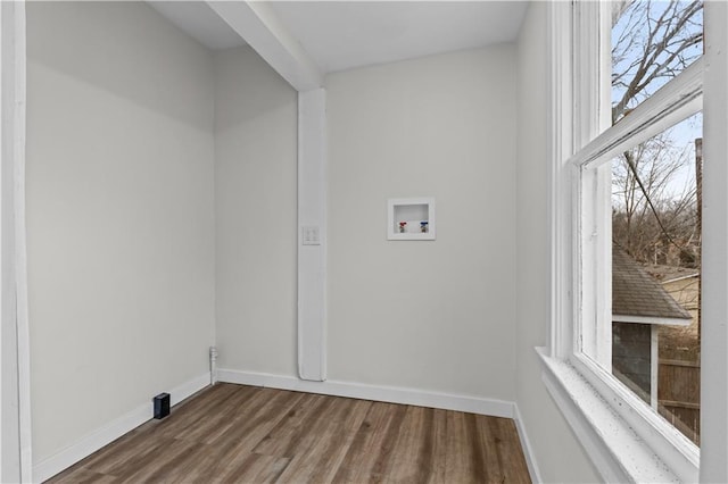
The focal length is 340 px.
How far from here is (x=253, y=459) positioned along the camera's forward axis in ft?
5.49

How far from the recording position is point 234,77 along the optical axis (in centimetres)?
261

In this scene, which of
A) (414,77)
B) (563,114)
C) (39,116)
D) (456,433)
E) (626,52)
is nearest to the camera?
(626,52)

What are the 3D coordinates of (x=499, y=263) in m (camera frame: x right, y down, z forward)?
(0.85, 0.13, 2.13)

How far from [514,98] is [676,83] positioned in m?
1.69

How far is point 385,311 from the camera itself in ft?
7.65

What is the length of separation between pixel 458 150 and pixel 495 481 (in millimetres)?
1795

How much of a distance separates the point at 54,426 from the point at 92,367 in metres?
0.28

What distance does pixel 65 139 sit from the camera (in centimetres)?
165

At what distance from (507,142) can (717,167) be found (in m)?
1.79

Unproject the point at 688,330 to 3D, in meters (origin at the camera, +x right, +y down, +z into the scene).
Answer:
(0.60, 0.16, 0.63)

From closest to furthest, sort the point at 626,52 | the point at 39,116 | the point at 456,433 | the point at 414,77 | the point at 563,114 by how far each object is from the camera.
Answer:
the point at 626,52 < the point at 563,114 < the point at 39,116 < the point at 456,433 < the point at 414,77

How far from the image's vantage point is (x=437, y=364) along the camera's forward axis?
2230 mm

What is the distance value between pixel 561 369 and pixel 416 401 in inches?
52.7

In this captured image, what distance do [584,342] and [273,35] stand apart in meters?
1.97

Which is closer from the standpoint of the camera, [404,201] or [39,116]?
[39,116]

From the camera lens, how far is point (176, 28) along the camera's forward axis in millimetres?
2326

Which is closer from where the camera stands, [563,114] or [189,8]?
[563,114]

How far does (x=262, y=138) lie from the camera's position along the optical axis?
101 inches

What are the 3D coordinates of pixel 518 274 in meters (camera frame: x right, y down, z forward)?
(0.92, 0.19, 2.04)

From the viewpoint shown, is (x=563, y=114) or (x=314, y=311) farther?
(x=314, y=311)

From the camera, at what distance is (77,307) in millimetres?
1701

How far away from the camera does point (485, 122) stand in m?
2.15
